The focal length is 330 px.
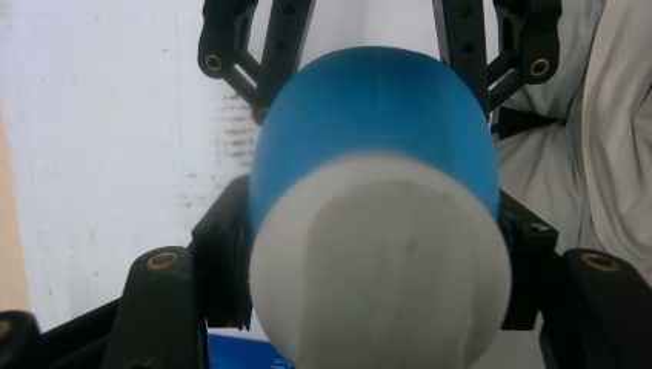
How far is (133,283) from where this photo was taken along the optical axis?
0.212 feet

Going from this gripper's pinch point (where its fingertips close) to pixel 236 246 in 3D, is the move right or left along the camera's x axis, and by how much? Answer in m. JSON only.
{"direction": "left", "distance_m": 0.030}

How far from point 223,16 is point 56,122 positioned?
1.184 ft

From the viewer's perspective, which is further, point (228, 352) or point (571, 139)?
point (571, 139)

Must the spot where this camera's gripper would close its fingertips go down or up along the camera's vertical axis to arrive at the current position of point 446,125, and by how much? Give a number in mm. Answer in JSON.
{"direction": "up", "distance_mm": 20}

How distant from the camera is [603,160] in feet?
1.233

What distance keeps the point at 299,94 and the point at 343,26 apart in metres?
0.258

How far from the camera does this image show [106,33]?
328mm

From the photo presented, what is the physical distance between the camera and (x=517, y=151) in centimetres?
45.3

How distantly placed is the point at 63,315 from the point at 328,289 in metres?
0.485

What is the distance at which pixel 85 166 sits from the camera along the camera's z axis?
1.175ft

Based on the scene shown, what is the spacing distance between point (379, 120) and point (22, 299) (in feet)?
1.757

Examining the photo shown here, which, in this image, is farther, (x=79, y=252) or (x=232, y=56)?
(x=79, y=252)

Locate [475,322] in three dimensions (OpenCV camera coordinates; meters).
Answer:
(0.027, 0.025, 0.060)

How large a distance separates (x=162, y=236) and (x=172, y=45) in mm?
198

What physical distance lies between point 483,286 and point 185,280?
0.057 metres

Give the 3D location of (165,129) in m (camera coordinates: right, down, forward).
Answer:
(-0.165, -0.056, 0.340)

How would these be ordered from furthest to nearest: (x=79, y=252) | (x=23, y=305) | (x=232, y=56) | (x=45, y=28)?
(x=23, y=305), (x=79, y=252), (x=45, y=28), (x=232, y=56)

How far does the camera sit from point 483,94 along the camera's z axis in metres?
0.093

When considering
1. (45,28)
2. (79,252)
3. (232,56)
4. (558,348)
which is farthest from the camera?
(79,252)

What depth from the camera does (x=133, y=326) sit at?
0.179 feet

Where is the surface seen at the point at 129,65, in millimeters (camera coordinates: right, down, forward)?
(-197, -120, 331)

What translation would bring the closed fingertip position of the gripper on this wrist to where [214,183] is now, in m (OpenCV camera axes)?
(-0.125, -0.009, 0.231)

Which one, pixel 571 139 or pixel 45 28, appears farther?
pixel 571 139

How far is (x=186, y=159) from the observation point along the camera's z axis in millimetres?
343

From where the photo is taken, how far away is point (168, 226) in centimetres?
36.0

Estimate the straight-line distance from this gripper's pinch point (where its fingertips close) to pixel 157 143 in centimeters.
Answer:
29.9
